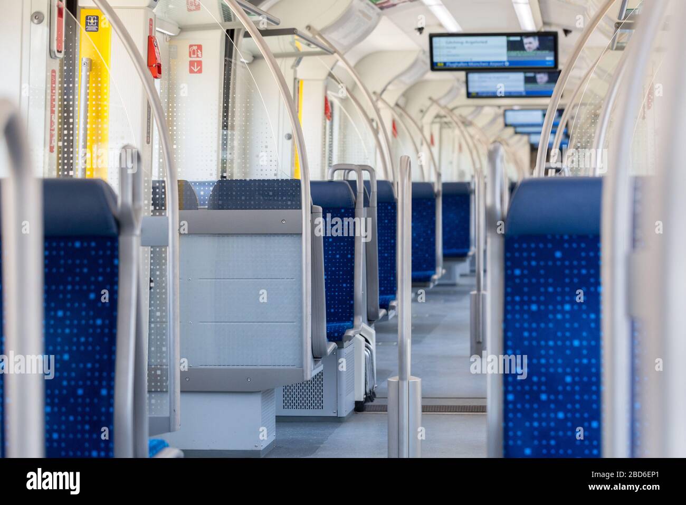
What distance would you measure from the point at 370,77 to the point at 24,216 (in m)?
10.5

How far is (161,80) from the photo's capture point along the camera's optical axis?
12.5 ft

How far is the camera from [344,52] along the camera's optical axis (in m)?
8.66

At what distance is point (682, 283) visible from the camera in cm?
105

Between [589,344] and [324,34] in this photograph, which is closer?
[589,344]

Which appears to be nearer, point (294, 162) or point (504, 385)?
point (504, 385)

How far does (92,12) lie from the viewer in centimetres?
359

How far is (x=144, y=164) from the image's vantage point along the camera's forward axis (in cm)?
356

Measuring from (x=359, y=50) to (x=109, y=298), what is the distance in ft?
31.9

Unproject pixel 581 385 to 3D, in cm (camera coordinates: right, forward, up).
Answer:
(59, 207, -33)

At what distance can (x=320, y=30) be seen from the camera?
731cm

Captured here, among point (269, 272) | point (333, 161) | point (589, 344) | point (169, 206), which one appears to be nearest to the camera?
point (589, 344)

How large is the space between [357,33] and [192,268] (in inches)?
205

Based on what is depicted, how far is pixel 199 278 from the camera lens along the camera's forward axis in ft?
12.8

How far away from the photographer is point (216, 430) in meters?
3.89

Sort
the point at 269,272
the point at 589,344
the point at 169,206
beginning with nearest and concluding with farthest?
1. the point at 589,344
2. the point at 169,206
3. the point at 269,272

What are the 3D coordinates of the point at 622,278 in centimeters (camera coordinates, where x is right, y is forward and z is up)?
(40, 120, -4)

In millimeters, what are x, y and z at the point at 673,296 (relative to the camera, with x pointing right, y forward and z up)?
(414, 1054, -55)

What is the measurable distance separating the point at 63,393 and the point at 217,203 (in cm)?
204

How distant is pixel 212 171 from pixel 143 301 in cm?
201

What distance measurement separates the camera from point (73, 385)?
6.30 feet

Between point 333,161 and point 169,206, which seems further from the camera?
point 333,161
